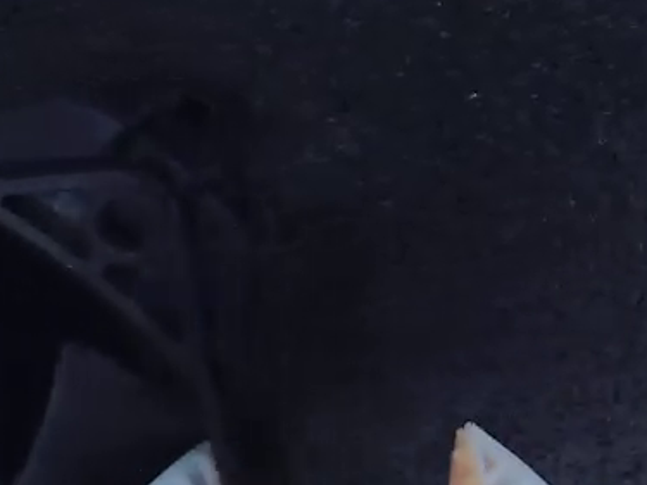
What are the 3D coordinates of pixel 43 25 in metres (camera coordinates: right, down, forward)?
(-0.032, -0.025, 0.102)

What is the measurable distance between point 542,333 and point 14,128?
6.6 centimetres

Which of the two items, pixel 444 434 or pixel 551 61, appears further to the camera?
pixel 444 434

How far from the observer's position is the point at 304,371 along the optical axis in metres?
0.114

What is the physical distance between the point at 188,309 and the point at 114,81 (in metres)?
0.028

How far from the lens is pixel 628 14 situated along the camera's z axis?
0.091 metres

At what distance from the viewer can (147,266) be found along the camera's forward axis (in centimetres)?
10.9

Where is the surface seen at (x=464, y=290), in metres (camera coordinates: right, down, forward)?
(0.016, 0.005, 0.107)

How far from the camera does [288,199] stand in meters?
0.106

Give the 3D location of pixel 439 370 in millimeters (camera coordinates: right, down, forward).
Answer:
(14, 15, 111)

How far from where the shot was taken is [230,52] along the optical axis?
100 mm

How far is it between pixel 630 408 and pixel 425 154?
40 millimetres

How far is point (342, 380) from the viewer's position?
0.374ft

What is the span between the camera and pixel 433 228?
4.11 inches

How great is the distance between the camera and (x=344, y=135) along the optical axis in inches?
4.00

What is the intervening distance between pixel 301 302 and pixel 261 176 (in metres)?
0.016

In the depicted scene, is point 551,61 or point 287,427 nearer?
point 551,61

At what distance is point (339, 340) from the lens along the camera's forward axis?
0.367 feet

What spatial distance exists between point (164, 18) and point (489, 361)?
54 millimetres

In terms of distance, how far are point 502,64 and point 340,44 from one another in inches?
0.67
